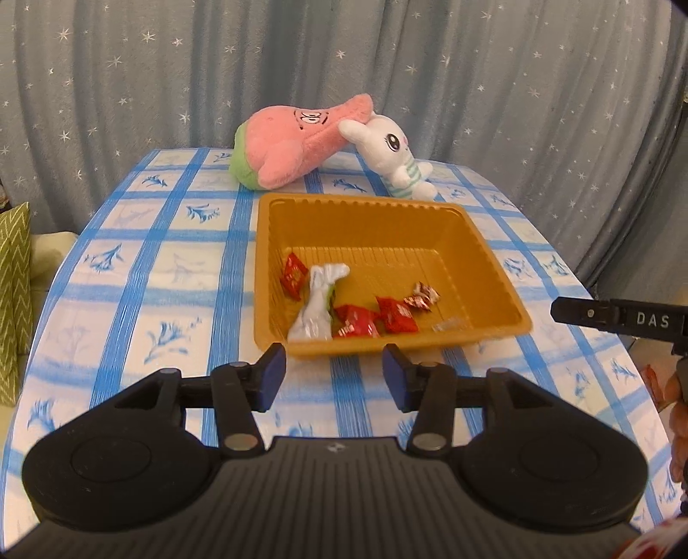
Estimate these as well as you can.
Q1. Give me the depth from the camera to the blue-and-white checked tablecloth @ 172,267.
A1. 350 millimetres

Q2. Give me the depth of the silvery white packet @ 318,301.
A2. 314 millimetres

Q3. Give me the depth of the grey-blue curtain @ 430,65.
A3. 574 millimetres

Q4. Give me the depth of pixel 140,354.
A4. 262 millimetres

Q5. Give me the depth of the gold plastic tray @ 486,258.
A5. 350 millimetres

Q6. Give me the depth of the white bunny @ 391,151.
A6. 449 millimetres

